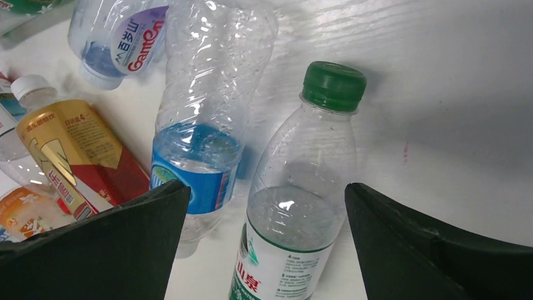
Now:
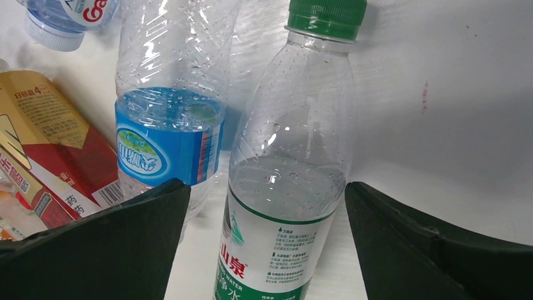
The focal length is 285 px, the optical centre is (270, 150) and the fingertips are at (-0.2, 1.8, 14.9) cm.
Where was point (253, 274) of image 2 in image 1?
[265, 289]
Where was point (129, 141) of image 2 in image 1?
[163, 176]
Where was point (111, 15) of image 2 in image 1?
[148, 63]
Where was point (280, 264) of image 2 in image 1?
[288, 282]
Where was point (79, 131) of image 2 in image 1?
[115, 152]
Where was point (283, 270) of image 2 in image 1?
[290, 288]
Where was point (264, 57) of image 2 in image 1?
[278, 110]
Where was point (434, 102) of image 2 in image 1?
[413, 157]
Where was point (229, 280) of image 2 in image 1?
[243, 292]
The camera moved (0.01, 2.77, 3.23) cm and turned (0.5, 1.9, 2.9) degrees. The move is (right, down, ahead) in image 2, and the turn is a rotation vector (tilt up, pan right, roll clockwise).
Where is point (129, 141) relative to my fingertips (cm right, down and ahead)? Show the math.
In image 1: (163, 176)
Lens distortion: small
Without the rotation = (163, 176) rotated by (-0.5, -1.9, -2.9) degrees = (154, 185)
Shift in y = 185 - 141 = 44 px
Pixels from centre = 185 - 150 = 35 px
Depth = (focal length × move down - pixels from centre × move ahead) / shift = (285 × 2.77 - 35 × 3.23) / 44 = (789.45 - 113.05) / 44 = 676.4 / 44 = 15.4 cm
Right of the camera = (x - centre x) × depth / focal length = (129 - 270) × 15.4 / 285 = -7.6 cm
Down from the camera = (y - centre y) × depth / focal length = (141 - 150) × 15.4 / 285 = -0.5 cm
From the fingertips = (right, down, depth) - fingertips = (-7.6, -0.5, 15.4) - (-0.2, 1.8, 14.9) = (-7.4, -2.3, 0.5) cm
Between the fingers? no
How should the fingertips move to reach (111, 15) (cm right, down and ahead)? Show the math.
In image 1: (148, 63)
Lens distortion: small
Without the rotation = (148, 63) rotated by (-0.5, -1.9, -2.9) degrees = (133, 71)
Shift in y = 71 - 15 = 56 px
Pixels from centre = 71 - 150 = -79 px
Depth = (focal length × move down - pixels from centre × move ahead) / shift = (285 × 2.77 - (-79) × 3.23) / 56 = (789.45 - (-255.17)) / 56 = 1044.62 / 56 = 18.7 cm
Right of the camera ≈ -10.7 cm
Down from the camera ≈ -8.9 cm
From the fingertips = (right, down, depth) - fingertips = (-10.7, -8.9, 18.7) - (-0.2, 1.8, 14.9) = (-10.5, -10.7, 3.8) cm
Between the fingers? no
